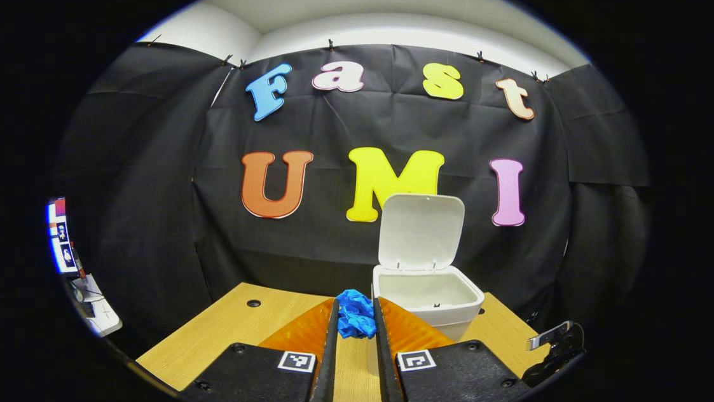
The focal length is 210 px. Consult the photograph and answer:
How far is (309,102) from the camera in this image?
0.696 meters

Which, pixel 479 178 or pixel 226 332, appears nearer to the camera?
pixel 226 332

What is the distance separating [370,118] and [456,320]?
2.408 feet

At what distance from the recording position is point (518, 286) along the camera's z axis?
63.7 cm

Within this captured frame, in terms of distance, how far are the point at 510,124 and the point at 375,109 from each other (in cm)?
58.6

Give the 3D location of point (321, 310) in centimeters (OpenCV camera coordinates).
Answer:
(-2.3, 8.0, 11.2)

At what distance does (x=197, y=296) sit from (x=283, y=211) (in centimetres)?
64.3

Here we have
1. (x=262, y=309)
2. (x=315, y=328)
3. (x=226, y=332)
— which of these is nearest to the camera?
(x=315, y=328)

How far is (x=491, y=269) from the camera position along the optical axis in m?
0.653

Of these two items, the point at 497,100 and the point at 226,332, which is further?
the point at 497,100

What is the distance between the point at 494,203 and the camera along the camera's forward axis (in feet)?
2.086

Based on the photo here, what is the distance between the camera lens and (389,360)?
56 mm

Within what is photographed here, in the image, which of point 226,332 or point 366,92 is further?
point 366,92

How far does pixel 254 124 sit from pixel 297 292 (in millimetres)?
800

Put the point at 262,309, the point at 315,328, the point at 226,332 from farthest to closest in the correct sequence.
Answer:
1. the point at 262,309
2. the point at 226,332
3. the point at 315,328

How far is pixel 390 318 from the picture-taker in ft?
0.326

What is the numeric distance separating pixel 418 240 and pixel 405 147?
42.6 centimetres

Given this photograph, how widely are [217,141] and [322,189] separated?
1.694 ft

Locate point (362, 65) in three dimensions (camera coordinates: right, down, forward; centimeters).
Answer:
(2.2, -65.7, 68.8)

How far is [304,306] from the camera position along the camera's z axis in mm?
638

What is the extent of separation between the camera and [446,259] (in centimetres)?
40.9

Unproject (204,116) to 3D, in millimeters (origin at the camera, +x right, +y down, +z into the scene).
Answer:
(-681, -448, 645)

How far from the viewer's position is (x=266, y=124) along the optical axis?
0.696m
